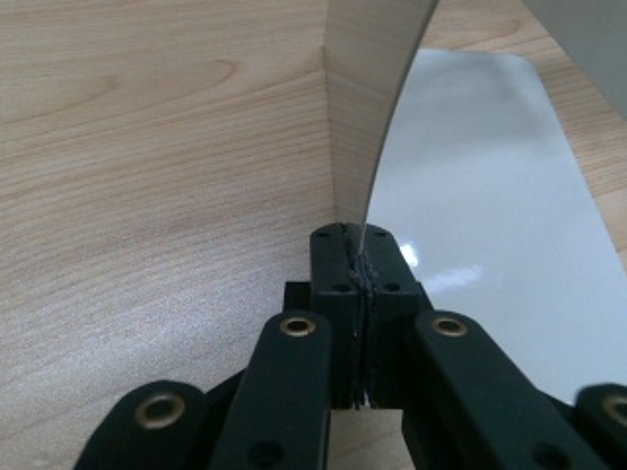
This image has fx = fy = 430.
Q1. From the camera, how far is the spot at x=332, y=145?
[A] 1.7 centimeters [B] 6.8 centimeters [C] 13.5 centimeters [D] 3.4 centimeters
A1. C

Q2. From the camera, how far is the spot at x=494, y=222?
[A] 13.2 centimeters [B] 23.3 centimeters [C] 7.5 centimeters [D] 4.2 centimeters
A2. A

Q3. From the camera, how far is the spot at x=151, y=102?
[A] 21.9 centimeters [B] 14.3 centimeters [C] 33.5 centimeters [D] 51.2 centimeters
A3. B

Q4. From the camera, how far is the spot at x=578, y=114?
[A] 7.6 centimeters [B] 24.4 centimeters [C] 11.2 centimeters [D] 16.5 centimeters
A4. D

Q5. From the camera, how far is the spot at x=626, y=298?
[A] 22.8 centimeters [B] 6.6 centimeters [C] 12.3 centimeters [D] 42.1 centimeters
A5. C

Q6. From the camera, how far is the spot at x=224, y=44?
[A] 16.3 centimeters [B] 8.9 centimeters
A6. A

